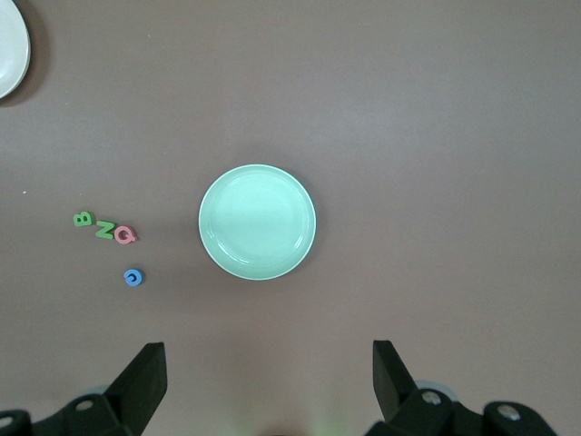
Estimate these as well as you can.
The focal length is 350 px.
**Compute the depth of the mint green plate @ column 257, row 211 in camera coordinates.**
61.2 centimetres or so.

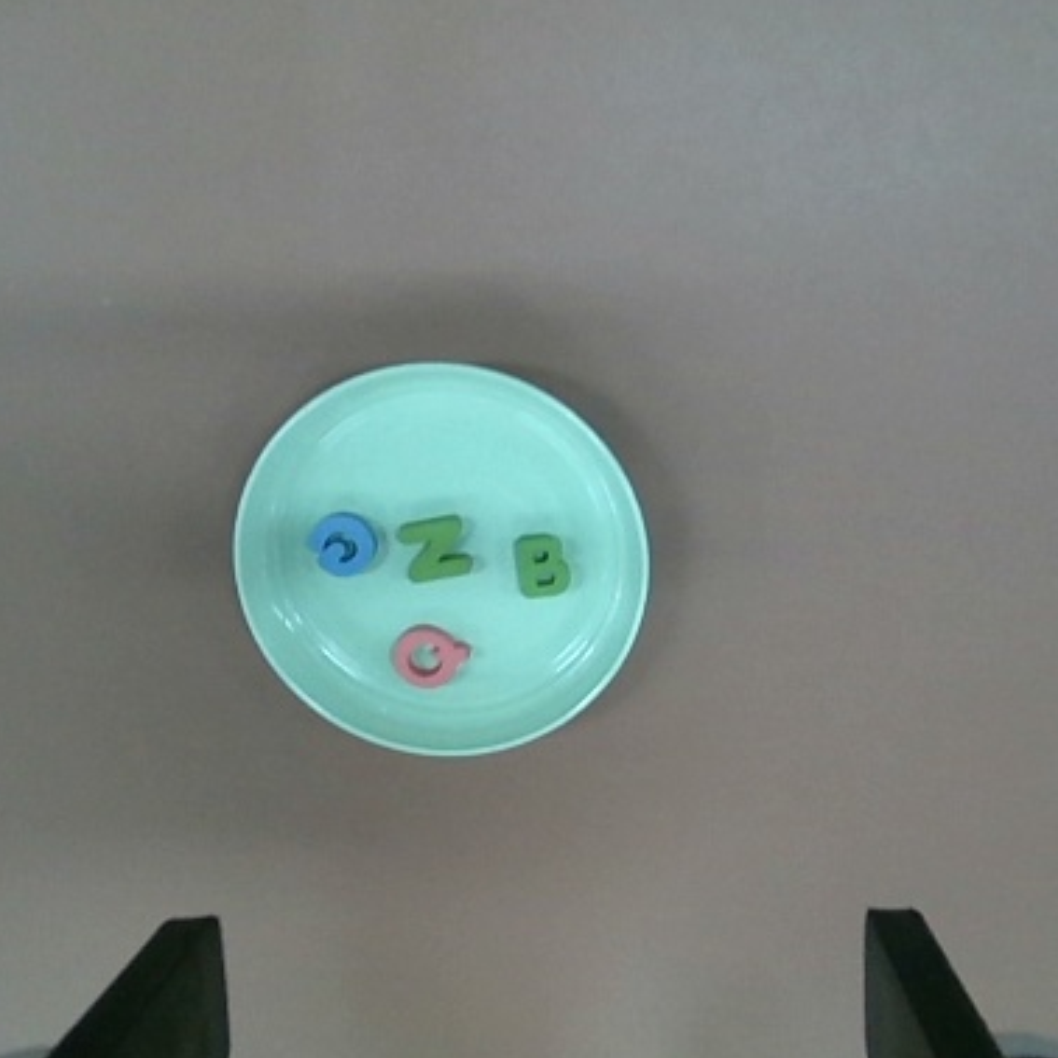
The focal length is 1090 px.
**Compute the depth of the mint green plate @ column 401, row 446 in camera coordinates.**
52.2 centimetres or so.

